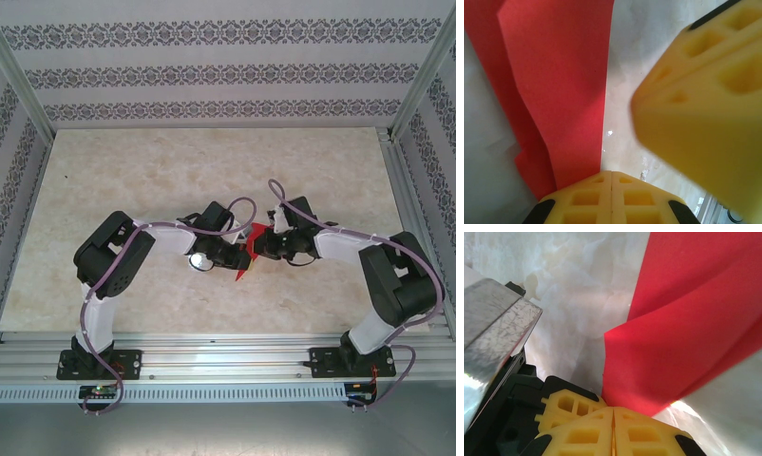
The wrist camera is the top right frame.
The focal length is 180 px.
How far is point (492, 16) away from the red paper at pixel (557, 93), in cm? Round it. Roughly 3 cm
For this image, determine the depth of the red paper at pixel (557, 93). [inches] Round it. Roughly 3 in
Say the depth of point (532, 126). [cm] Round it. Roughly 6 cm
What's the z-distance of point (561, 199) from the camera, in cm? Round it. Roughly 6 cm
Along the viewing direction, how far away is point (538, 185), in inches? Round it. Roughly 3 in
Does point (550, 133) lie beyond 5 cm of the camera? Yes
